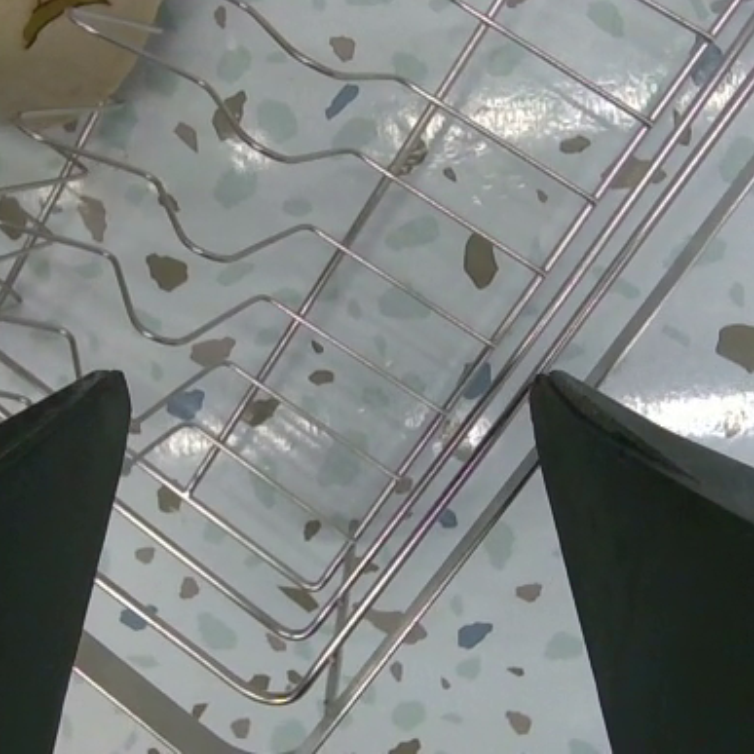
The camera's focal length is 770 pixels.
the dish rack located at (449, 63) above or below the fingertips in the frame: above
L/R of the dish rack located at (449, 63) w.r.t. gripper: right
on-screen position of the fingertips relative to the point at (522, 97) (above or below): below
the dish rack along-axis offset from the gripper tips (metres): 0.167
